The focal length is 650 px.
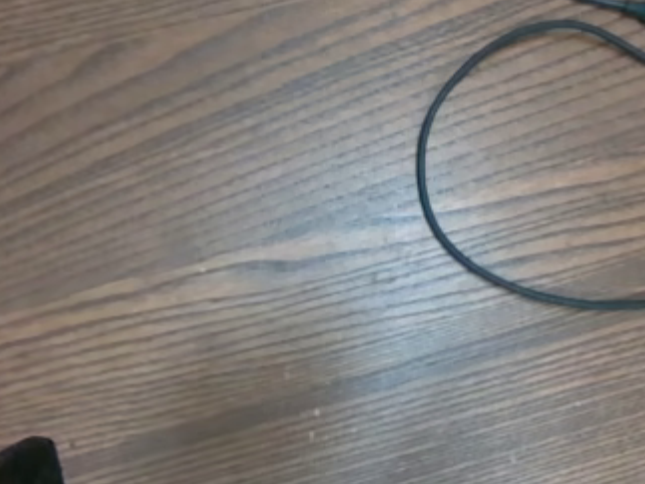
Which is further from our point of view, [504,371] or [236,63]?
[236,63]

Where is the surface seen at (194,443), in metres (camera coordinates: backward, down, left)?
(-0.311, 0.094, 0.059)

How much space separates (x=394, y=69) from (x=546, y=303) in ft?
0.47

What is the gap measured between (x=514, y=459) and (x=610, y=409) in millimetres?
55

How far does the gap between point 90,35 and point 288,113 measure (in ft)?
0.35

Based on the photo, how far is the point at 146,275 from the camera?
0.32m

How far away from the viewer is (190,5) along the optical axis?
343 millimetres

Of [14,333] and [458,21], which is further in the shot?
[458,21]

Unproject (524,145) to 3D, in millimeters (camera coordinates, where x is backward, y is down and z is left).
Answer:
(-330, -51, -105)

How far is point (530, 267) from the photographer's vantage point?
0.32 meters

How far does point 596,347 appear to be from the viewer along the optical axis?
31.4 centimetres

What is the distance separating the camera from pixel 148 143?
333 millimetres

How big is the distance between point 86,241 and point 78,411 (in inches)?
3.15

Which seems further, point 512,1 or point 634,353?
point 512,1

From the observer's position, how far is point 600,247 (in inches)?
12.65

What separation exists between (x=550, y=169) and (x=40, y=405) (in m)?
0.27

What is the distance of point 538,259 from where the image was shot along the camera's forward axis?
1.053ft

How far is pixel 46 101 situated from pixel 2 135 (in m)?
0.03

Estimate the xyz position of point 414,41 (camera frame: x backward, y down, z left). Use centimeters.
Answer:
(-33.9, -10.5, -4.9)

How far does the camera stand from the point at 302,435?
1.019ft

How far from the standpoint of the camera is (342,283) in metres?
0.32
